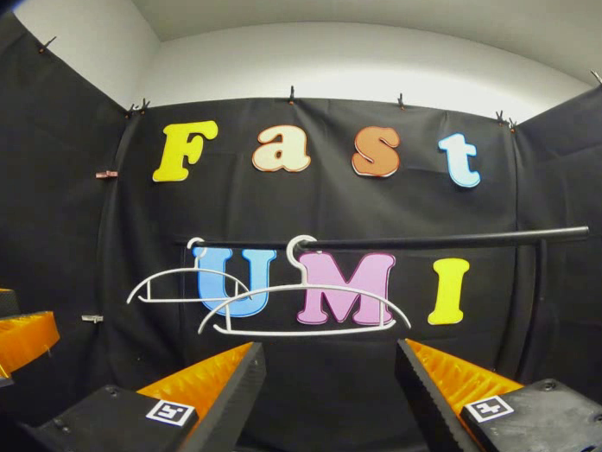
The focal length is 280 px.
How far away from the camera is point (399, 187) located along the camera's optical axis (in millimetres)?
1030

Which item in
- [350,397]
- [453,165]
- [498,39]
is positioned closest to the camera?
[350,397]

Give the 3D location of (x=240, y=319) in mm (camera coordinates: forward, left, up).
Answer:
(929, 223, -379)

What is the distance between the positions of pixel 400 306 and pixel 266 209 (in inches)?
25.07

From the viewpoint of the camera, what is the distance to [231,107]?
1.14 metres

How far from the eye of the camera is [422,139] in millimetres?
1085

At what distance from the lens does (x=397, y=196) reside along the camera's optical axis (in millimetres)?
1021

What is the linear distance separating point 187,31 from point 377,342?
295.2cm

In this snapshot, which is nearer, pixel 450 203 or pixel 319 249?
pixel 319 249

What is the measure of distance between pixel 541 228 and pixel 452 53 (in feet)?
5.92

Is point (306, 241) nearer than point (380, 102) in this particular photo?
Yes

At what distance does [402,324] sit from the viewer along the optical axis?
0.89m

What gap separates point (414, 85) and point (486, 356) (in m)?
1.83

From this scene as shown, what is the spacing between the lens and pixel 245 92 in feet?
5.63

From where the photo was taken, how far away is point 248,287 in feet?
3.14

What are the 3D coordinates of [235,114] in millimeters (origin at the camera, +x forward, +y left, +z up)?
(1131, 306, 564)

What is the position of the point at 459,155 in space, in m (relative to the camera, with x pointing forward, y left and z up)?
(1.058, -0.704, 0.358)

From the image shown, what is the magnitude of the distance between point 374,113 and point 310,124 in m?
0.30

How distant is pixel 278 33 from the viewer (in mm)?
1856

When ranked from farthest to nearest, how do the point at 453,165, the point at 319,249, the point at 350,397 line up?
the point at 453,165 > the point at 350,397 > the point at 319,249

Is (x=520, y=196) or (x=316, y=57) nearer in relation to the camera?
(x=520, y=196)

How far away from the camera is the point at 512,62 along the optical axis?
5.190 feet

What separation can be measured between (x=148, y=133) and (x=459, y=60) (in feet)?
7.44
